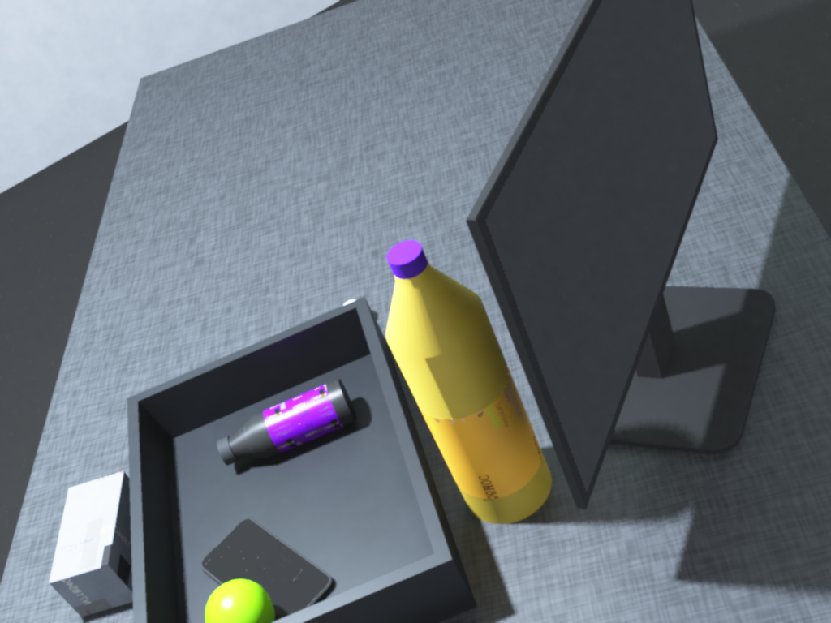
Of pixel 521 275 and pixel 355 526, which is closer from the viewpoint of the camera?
pixel 521 275

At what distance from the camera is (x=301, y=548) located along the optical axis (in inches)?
43.49

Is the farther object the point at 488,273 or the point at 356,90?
the point at 356,90

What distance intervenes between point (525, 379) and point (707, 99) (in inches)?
14.06

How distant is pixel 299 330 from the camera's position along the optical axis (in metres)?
1.249

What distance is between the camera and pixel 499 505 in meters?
1.028

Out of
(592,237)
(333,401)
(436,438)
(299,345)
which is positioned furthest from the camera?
(299,345)

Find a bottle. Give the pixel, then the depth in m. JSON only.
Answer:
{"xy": [465, 389], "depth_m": 0.928}

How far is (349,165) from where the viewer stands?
162.7cm

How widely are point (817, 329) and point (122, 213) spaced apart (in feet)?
3.639

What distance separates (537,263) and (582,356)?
0.120 meters

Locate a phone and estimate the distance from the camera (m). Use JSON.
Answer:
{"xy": [268, 568], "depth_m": 1.089}

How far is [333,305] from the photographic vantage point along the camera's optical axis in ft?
4.556

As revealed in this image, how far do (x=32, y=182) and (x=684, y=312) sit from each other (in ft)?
10.098

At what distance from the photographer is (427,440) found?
1.161 m

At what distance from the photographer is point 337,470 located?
1.169 metres

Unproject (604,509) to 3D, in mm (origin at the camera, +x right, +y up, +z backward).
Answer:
(177, -186, -1020)

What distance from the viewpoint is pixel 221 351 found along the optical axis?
4.581 ft

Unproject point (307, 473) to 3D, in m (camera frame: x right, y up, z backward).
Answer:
(-0.117, -0.175, -1.181)
